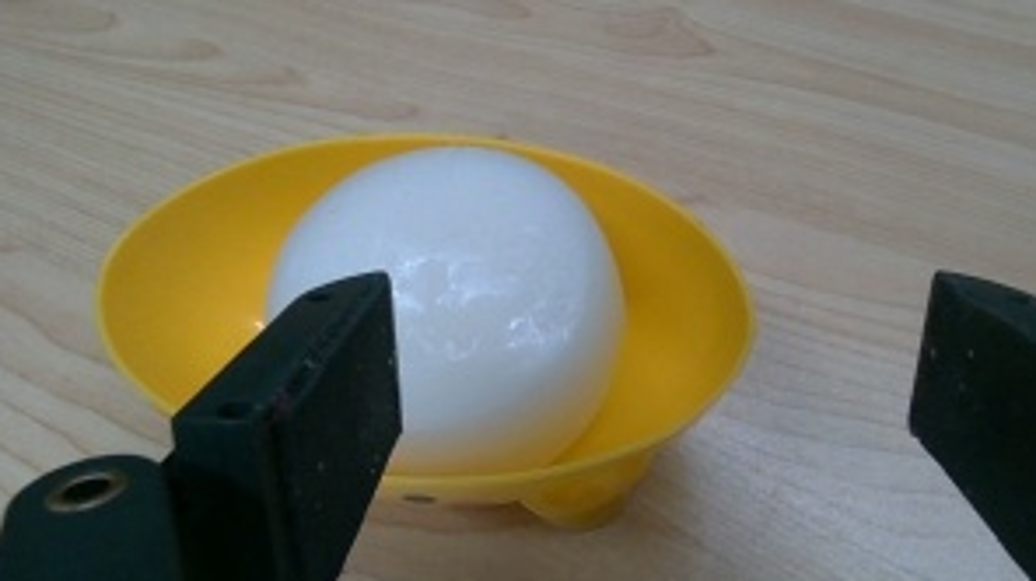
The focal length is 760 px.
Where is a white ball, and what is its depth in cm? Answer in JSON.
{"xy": [463, 218], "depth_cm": 14.0}
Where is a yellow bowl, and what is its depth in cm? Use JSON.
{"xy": [190, 264], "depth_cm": 16.1}
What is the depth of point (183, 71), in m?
0.266
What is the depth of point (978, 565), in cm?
16.4
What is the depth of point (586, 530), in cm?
17.2
